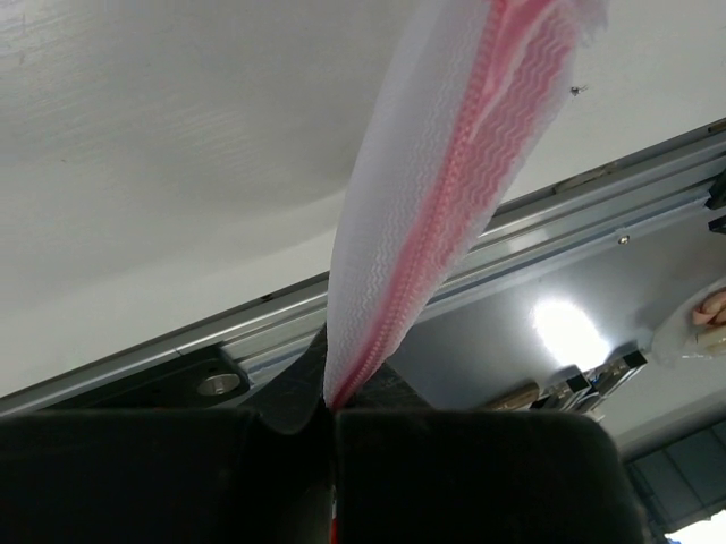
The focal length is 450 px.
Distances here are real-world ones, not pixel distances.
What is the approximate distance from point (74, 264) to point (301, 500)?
0.184 meters

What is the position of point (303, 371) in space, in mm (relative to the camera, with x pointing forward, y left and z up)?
(96, 14, -20)

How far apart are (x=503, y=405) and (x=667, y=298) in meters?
0.262

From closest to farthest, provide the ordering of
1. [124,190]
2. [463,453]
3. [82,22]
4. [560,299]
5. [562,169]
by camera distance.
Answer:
[463,453] → [82,22] → [124,190] → [562,169] → [560,299]

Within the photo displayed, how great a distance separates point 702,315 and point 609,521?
0.759m

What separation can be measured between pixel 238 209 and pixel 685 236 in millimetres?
424

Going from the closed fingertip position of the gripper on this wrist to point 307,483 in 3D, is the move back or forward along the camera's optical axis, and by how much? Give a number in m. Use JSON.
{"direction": "back", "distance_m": 0.095}

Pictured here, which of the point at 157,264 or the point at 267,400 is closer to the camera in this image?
the point at 267,400

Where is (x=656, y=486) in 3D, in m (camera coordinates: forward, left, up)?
(2.029, -1.341, -0.964)

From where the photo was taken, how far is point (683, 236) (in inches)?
16.44

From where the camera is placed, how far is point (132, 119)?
0.153 metres

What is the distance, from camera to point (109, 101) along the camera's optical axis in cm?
14.6

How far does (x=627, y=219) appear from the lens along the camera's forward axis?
1.154ft

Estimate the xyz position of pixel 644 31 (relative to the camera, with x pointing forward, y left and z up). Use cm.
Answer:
(20.4, -12.9, 11.5)

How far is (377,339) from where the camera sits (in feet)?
0.326

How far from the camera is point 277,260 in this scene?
24.1 cm

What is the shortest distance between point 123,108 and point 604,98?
225mm

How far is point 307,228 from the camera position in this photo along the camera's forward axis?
0.230m

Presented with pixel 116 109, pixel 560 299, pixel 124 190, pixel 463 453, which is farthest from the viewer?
pixel 560 299

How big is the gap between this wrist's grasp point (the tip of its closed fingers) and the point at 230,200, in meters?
0.089

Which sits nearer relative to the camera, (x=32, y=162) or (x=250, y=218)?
(x=32, y=162)

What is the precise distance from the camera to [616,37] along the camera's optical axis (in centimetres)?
20.1

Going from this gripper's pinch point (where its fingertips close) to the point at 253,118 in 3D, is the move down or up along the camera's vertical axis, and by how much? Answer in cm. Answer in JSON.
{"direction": "up", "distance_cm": 7.8}

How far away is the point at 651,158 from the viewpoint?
30.4 cm

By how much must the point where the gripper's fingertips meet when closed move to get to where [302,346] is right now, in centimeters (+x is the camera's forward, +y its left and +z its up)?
(17.8, 4.1, -3.4)

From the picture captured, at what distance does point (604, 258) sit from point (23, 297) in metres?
0.420

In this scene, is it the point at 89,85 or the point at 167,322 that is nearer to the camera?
the point at 89,85
